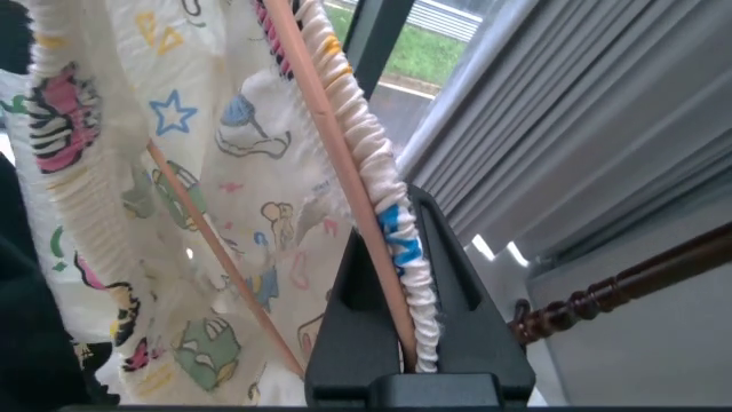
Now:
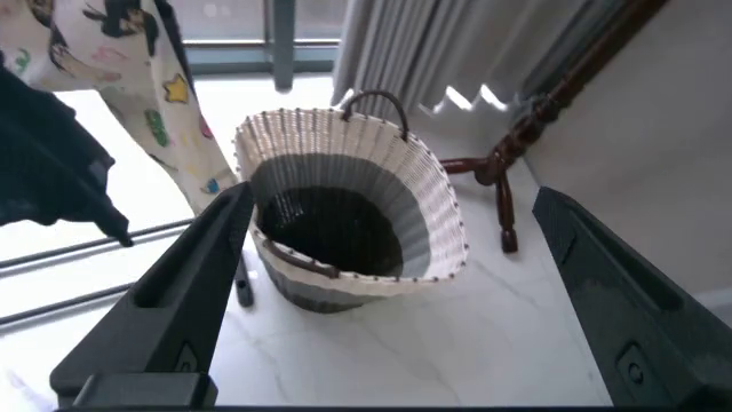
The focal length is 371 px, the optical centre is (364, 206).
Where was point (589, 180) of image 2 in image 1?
[611, 373]
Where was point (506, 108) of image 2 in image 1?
[526, 264]
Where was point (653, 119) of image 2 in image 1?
[691, 336]
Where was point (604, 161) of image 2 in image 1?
[631, 359]
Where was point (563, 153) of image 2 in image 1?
[585, 335]
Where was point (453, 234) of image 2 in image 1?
out of view
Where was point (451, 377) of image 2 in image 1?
out of view
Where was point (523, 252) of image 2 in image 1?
out of view
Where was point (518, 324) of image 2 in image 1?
out of view
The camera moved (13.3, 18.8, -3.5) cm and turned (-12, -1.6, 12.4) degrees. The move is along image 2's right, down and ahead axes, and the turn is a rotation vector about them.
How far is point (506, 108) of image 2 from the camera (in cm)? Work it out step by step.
In image 1: (526, 264)
Lens distortion: small
Corrected for the turn = (526, 264) rotated by (12, 1.6, -12.4) degrees = (539, 149)
Disparity in y = 149 − 108 = 41 px
Pixels from centre = 149 − 206 = -57 px
Depth = (focal length × move down − pixels from centre × move ahead) / disparity = (371 × 18.8 − (-57) × (-3.5)) / 41 = (6974.8 − 199.5) / 41 = 6775.3 / 41 = 165.3 cm
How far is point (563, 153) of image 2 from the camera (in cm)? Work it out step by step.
In image 1: (585, 335)
Lens distortion: small
Corrected for the turn = (585, 335) rotated by (12, 1.6, -12.4) degrees = (605, 205)
Disparity in y = 205 − 153 = 52 px
Pixels from centre = 205 − 206 = -1 px
Depth = (focal length × move down − pixels from centre × move ahead) / disparity = (371 × 18.8 − (-1) × (-3.5)) / 52 = (6974.8 − 3.5) / 52 = 6971.3 / 52 = 134.1 cm
